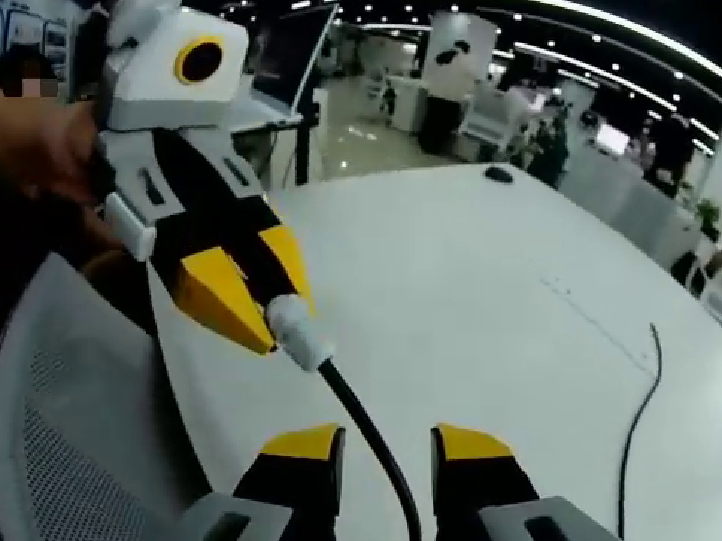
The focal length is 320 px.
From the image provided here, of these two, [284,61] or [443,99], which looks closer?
[284,61]

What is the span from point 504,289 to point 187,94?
48.4cm

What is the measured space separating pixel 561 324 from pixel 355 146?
3179mm

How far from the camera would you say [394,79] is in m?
3.659

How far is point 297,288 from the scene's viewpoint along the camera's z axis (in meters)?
0.134

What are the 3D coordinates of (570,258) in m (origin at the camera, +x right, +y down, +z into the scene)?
(0.464, -0.028, 0.592)

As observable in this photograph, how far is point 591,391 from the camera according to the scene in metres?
0.323

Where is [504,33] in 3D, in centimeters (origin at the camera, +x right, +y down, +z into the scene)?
(252.1, -430.0, 405.4)

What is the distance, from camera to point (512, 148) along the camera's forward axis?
8.856 feet

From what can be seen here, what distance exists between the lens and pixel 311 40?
47.4 centimetres

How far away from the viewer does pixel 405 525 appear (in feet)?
0.656

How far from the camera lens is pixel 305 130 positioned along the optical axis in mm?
712

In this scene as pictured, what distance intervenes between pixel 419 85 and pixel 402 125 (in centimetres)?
61.7

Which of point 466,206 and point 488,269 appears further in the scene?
point 466,206

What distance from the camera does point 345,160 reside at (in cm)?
289.0

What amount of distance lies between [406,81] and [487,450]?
4.349 metres

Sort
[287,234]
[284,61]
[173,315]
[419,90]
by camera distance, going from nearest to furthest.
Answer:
[287,234] < [173,315] < [284,61] < [419,90]

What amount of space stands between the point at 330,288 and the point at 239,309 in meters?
0.303

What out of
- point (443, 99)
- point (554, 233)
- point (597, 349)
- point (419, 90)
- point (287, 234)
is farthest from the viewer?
point (419, 90)

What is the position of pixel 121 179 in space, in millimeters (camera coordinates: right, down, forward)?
(-104, -40, 104)

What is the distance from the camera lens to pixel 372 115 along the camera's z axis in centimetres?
423.4

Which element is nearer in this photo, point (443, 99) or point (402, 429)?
point (402, 429)

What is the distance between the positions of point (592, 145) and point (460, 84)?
1.595m
